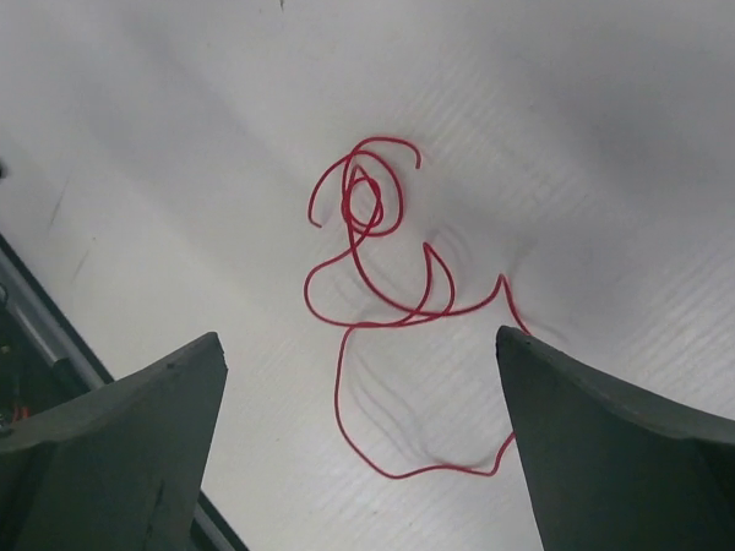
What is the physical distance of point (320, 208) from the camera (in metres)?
0.245

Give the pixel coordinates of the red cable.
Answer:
[369,282]

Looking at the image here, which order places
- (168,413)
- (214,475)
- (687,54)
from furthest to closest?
1. (214,475)
2. (687,54)
3. (168,413)

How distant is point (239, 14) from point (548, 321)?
217 mm

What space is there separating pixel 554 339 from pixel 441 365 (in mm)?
53

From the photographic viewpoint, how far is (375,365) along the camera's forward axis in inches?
9.64

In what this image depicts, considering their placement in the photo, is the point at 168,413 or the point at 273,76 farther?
the point at 273,76

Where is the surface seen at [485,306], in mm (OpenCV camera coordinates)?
(53, 14, 216)

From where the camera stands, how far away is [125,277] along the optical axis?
0.317 meters

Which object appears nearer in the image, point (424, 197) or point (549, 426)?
point (549, 426)

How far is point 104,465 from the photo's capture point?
3.12 inches

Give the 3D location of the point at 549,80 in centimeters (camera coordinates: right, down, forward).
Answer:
(7.3, -7.8, 19.1)

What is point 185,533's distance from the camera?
0.114 metres

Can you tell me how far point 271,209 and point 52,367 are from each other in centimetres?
24.5

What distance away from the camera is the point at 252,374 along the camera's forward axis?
0.282 metres

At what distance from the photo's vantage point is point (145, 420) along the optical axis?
9.4 cm

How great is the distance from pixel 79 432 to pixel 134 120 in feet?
0.876

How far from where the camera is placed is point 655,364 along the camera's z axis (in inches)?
7.47
